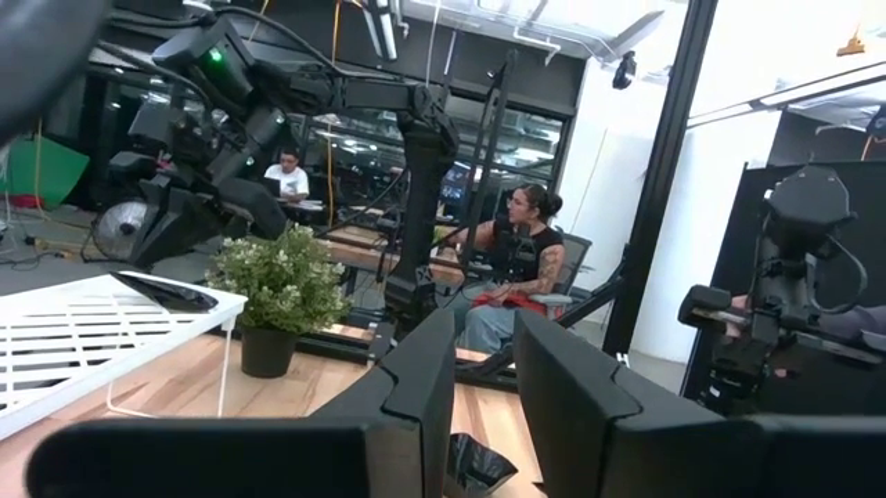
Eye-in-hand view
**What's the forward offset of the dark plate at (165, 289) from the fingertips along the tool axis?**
0.29 m.

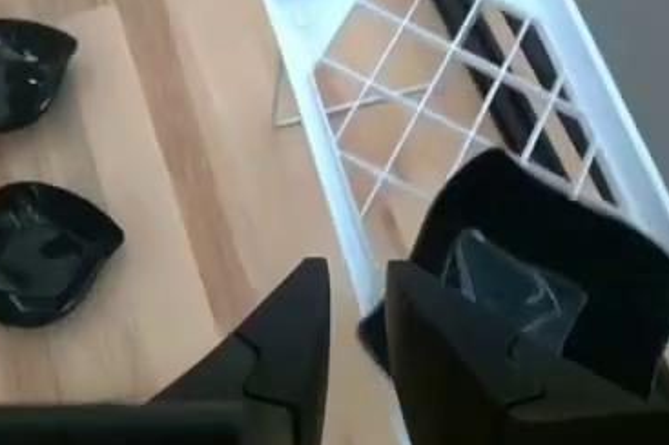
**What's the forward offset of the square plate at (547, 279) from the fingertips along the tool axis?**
0.08 m.

